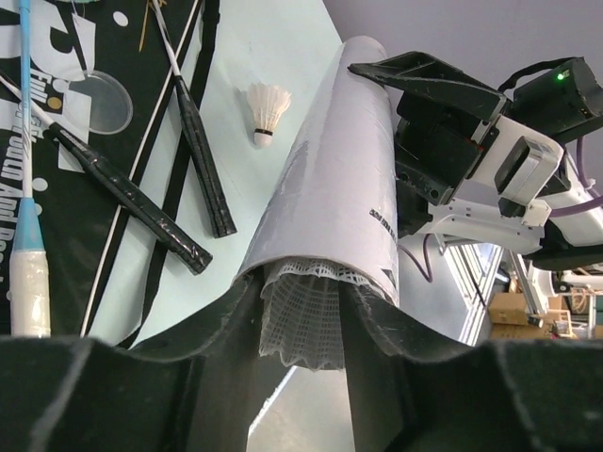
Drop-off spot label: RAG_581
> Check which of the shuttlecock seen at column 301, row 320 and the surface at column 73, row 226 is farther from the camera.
surface at column 73, row 226
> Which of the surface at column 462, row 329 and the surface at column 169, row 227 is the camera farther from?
surface at column 462, row 329
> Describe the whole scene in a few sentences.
A robot arm with a black gripper holds a white tube over a pale table, while the camera's own dark gripper fingers reach toward a white mesh piece at the tube's open end. A feathered shuttlecock lies on the table, and several racket handles rest on the left, near a black printed item. Cardboard boxes can be seen in the background.
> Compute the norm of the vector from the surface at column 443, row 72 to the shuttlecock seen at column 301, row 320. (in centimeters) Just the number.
26.8
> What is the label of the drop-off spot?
RAG_581
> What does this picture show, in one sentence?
It shows two robot grippers working at a white tube with a mesh shuttlecock at its open end, above a table with badminton gear.
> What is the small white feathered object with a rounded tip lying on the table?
A shuttlecock
